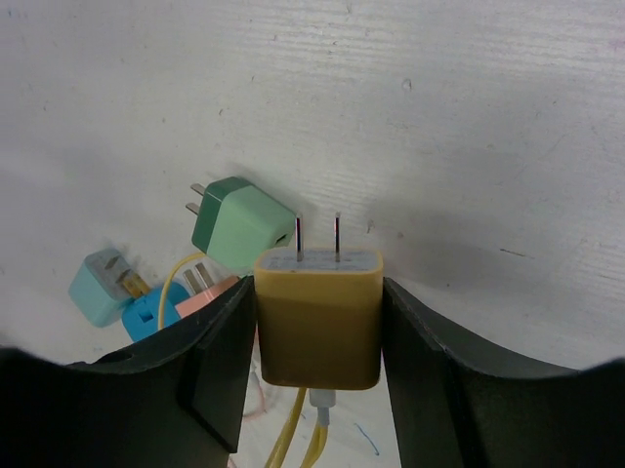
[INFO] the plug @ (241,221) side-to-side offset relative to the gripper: left 37 mm
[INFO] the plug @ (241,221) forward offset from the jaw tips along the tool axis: 45 mm
